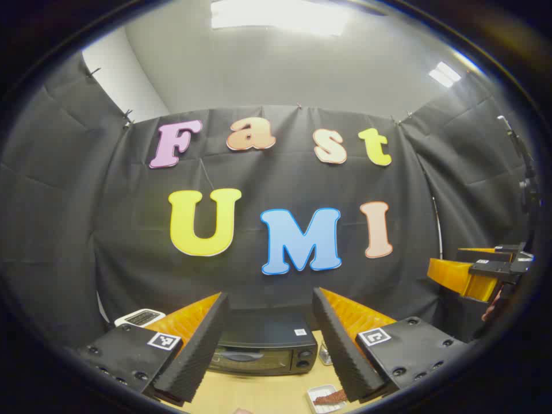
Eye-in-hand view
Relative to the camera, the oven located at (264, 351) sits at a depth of 34.7 cm.
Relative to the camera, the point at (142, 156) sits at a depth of 84.1 cm.
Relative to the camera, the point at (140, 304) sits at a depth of 62.6 cm.
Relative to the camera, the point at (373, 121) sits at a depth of 104.5 cm.
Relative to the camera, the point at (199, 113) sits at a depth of 96.1 cm.
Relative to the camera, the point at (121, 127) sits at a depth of 86.7 cm.
